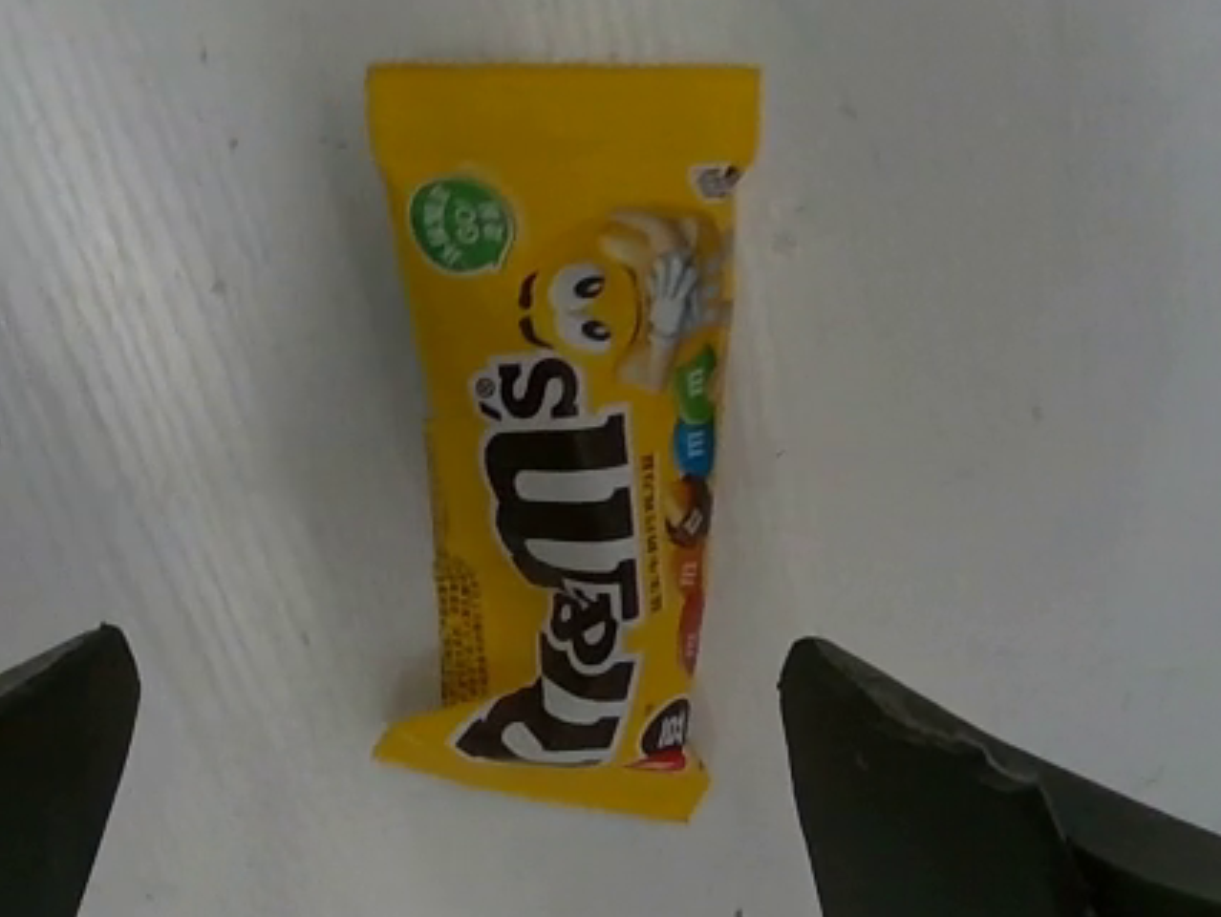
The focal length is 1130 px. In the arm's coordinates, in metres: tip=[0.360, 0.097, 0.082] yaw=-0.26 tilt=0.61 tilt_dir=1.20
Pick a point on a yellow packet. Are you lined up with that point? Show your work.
Yellow packet: pixel (577, 517)
Spot straight below the gripper: (446, 555)
Gap right in the image ≈ 0.020 m
Gap up in the image ≈ 0.010 m
Image right, in the arm's axes = (cos(yaw), sin(yaw)) = (cos(-0.26), sin(-0.26)) = (0.966, -0.257)
Image up, in the arm's axes = (-sin(yaw), cos(yaw)) = (0.257, 0.966)
Move = gap right × image right + gap up × image up = 0.020 × (0.966, -0.257) + 0.010 × (0.257, 0.966) = (0.022, 0.005) m
Target = tip + move = (0.360, 0.097) + (0.022, 0.005) = (0.382, 0.102) m
Length of the move = √(0.022² + 0.005²) = 0.023 m
Lined up (within 0.02 m)? 0.023 ≥ 0.02, so no
